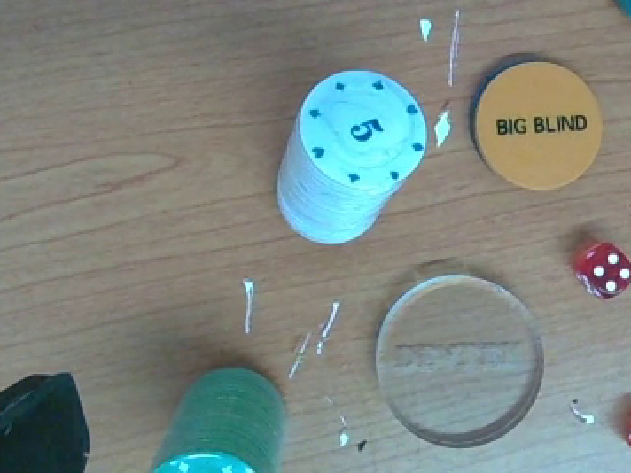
Prompt: How much is the width of the orange Big Blind disc?
A: 29 mm
B: 49 mm
Response: B: 49 mm

